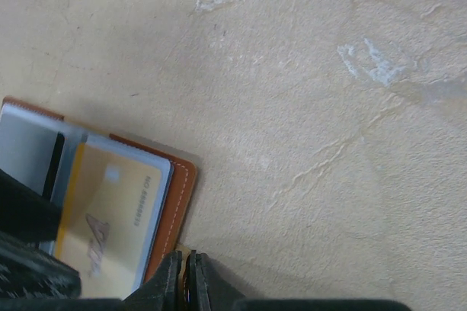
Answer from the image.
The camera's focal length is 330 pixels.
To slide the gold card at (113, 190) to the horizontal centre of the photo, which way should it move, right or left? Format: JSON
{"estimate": "right"}
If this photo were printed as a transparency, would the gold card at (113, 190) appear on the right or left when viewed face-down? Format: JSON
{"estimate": "right"}
